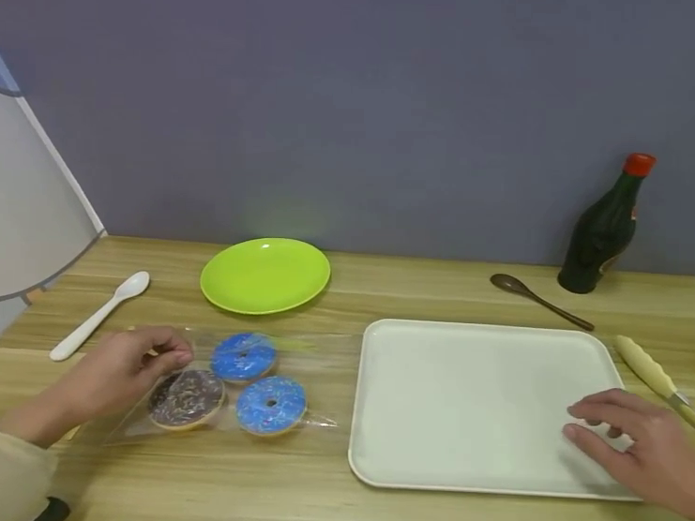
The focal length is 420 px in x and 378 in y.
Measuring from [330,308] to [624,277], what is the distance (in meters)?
0.465

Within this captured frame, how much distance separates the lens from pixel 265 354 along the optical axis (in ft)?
1.568

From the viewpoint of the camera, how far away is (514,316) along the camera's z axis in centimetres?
54.8

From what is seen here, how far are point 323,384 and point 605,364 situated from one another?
332 millimetres

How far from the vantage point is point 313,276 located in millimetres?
588

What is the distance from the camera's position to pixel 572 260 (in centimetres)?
57.6

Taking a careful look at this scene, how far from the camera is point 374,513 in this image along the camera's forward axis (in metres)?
0.367

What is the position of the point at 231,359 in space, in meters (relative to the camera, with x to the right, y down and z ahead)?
(-0.125, 0.120, 0.477)

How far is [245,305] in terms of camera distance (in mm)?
565

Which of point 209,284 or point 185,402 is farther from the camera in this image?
point 209,284

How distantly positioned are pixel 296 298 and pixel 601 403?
14.78 inches

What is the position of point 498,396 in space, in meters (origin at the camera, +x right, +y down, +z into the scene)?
(0.166, 0.167, 0.449)

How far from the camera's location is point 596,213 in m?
0.529

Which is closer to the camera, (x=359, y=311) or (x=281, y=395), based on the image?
(x=281, y=395)

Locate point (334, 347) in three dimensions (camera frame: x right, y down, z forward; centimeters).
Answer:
(-1.5, 11.6, 50.9)

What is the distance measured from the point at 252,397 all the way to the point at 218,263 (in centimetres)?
23.4

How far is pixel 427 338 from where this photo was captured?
0.508 metres

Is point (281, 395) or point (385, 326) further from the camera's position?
point (385, 326)

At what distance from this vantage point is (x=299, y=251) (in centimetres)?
60.3

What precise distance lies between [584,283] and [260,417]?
48.2cm

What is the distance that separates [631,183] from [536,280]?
0.200 meters
